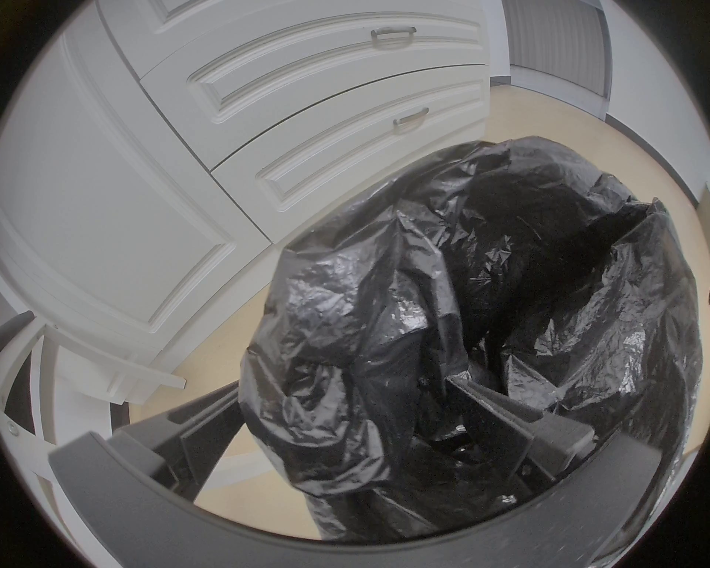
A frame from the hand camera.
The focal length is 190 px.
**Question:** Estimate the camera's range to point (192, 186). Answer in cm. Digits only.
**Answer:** 21.5

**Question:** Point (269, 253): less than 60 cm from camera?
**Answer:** Yes.

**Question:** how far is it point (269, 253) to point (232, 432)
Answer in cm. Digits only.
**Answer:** 36.7

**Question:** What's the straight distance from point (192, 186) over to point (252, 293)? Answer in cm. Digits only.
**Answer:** 26.7

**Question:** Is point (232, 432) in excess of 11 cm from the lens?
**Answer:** No.

